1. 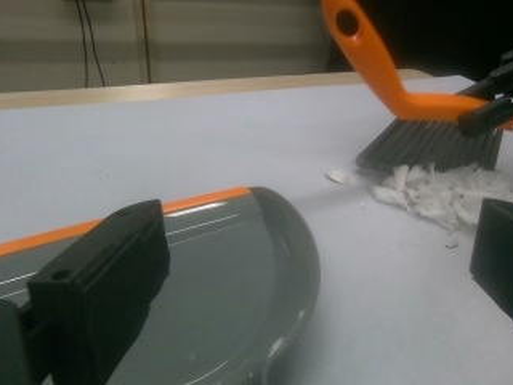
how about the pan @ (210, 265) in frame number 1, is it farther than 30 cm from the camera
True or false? false
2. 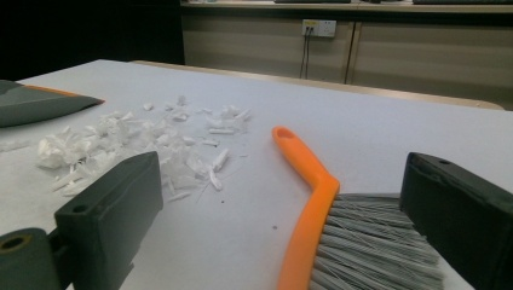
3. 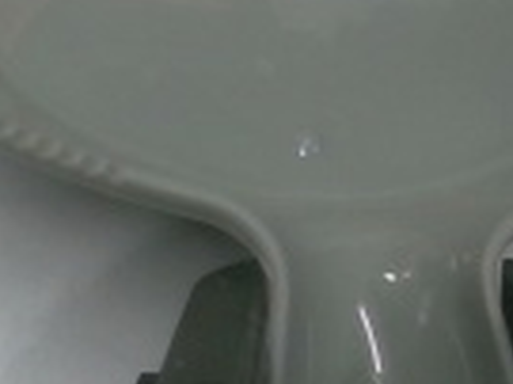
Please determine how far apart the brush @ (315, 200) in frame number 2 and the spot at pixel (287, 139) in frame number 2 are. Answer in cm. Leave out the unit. 8.1
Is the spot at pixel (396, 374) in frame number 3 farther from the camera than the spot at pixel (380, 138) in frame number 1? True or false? false
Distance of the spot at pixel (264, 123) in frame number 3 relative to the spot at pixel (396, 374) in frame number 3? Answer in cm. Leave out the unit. 5.9
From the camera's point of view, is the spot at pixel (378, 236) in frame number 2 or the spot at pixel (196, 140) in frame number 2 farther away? spot at pixel (196, 140) in frame number 2
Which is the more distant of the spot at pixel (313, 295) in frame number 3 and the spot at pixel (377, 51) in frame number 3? spot at pixel (377, 51) in frame number 3
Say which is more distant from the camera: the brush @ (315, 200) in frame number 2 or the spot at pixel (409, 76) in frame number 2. spot at pixel (409, 76) in frame number 2
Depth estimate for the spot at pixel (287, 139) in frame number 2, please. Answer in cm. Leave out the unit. 25.2
